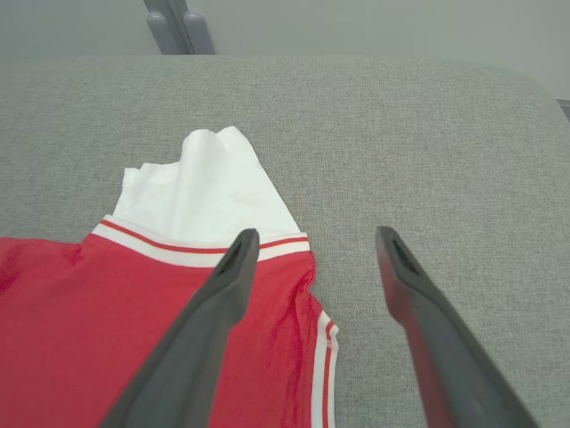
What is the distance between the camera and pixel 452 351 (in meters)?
0.061

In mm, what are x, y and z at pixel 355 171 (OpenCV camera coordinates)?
(63, -37, 254)

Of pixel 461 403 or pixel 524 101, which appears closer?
pixel 461 403

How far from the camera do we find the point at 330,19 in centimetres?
53.2

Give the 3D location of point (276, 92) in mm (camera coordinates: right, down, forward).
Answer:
(-8, -123, 296)

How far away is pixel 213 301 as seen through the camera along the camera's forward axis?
0.251 feet

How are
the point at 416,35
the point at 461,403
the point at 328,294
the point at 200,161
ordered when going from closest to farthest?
the point at 461,403, the point at 328,294, the point at 200,161, the point at 416,35

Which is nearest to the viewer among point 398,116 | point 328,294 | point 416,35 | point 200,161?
point 328,294

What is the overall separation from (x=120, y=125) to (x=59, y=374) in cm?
20.6

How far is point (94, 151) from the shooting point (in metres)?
0.267

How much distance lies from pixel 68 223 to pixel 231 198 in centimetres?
13.0

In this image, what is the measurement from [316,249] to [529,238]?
0.184m

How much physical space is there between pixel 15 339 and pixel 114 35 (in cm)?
61.1

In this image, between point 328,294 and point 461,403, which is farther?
point 328,294

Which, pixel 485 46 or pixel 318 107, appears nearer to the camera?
pixel 318 107

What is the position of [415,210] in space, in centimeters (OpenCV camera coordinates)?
(11.0, -0.3, 24.0)

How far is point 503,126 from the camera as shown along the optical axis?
279mm

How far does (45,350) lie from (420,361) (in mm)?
247

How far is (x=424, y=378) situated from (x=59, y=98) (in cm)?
38.1

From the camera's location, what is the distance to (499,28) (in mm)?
511

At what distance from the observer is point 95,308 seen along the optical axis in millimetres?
214

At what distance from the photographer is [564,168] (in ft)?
0.863

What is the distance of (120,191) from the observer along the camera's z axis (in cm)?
25.0
